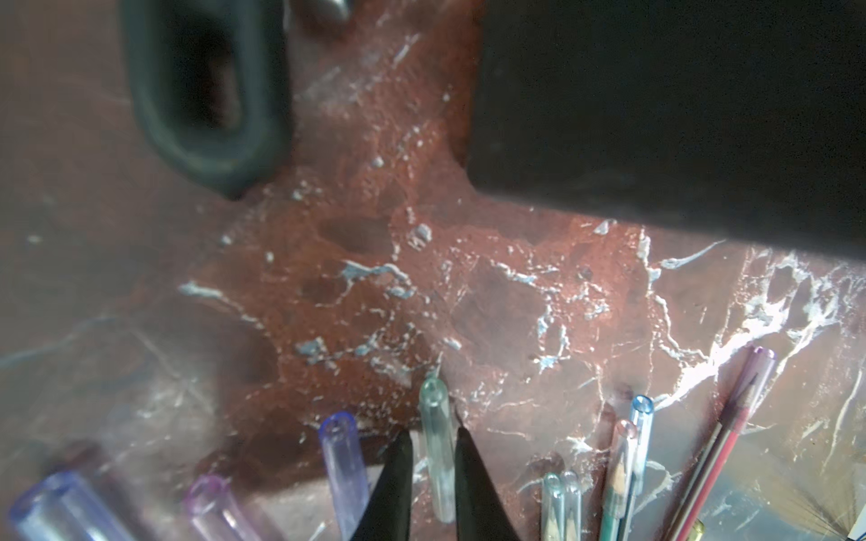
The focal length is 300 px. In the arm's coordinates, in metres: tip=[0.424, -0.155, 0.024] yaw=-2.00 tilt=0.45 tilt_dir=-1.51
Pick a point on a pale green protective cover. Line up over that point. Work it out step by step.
Pale green protective cover: pixel (435, 450)
Going straight down, the gripper lands at: (431, 438)
Gap right in the picture: about 0.002 m
Gap up in the picture: about -0.006 m
Picture right, in the arm's axes = (cos(yaw), sin(yaw)) = (cos(-2.00), sin(-2.00)) = (-0.416, -0.909)
Picture up, in the arm's axes = (-sin(yaw), cos(yaw)) = (0.909, -0.416)
Move = gap right * picture right + gap up * picture up = 0.002 * (-0.416, -0.909) + (-0.006) * (0.909, -0.416) = (-0.006, 0.001) m
Goal = tip + move = (0.424, -0.155) + (-0.006, 0.001) = (0.418, -0.154) m
Distance to move = sqrt((-0.006)^2 + 0.001^2) = 0.006 m
Lined up before the move (within 0.02 m)? 0.006 < 0.02, so yes
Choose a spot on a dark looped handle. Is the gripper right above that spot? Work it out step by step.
Dark looped handle: pixel (206, 93)
Going straight down, the gripper lands at: (431, 438)
Gap right in the picture: about -0.045 m
Gap up in the picture: about 0.088 m
Picture right, in the arm's axes = (cos(yaw), sin(yaw)) = (cos(-2.00), sin(-2.00)) = (-0.416, -0.909)
Picture up, in the arm's axes = (-sin(yaw), cos(yaw)) = (0.909, -0.416)
Move = gap right * picture right + gap up * picture up = -0.045 * (-0.416, -0.909) + 0.088 * (0.909, -0.416) = (0.099, 0.004) m
Goal = tip + move = (0.424, -0.155) + (0.099, 0.004) = (0.523, -0.151) m
Distance to move = sqrt(0.099^2 + 0.004^2) = 0.099 m
Lined up (within 0.02 m)? 0.099 >= 0.02, so no
